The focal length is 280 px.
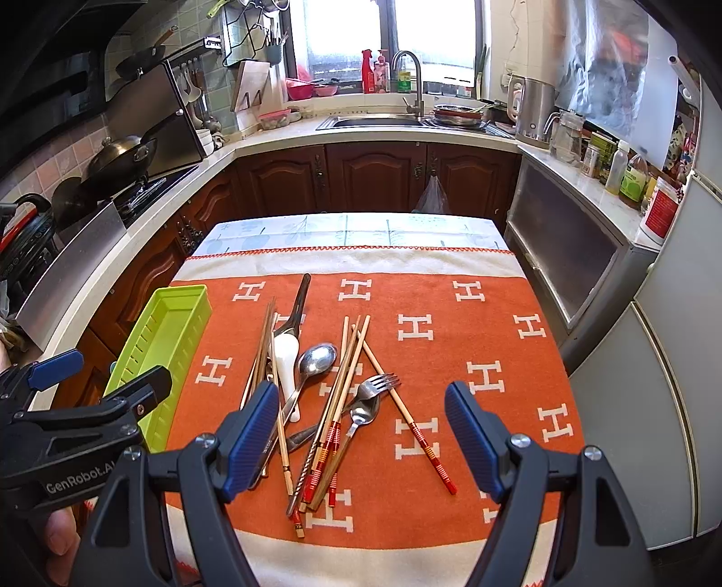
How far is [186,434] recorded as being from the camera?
26.2 centimetres

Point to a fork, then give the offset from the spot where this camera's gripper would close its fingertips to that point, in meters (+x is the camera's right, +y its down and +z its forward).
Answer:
[377, 384], offset (0.016, 0.043, 0.162)

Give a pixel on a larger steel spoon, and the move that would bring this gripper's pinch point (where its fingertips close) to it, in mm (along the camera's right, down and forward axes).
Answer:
(318, 359), offset (-52, 21, 194)

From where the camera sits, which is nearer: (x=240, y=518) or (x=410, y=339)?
(x=240, y=518)

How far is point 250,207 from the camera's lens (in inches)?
40.19

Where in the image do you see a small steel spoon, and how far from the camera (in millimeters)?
(363, 416), 277 millimeters

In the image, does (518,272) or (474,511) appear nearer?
(474,511)

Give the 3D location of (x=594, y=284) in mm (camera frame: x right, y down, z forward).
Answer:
(581, -66, 504)

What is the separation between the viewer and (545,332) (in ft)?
1.11

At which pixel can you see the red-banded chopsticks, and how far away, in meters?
(330, 443), 0.253 meters

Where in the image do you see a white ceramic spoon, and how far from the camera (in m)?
[287,357], 0.316 m

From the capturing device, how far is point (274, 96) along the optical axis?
101.6cm

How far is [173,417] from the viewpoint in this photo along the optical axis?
27.5 centimetres

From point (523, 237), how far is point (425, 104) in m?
0.86

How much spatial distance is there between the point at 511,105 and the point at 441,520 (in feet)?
4.37

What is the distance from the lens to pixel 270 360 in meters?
0.33

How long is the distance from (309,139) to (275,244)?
0.57m

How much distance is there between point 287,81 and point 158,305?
1.36 meters

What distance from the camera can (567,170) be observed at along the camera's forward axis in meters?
0.61

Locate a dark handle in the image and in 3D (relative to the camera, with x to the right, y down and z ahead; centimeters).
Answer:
(300, 300), at (-8.2, -1.4, 36.6)

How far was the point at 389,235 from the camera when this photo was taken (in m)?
0.52

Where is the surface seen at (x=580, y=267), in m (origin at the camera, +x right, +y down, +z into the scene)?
(0.584, -0.118, 0.563)
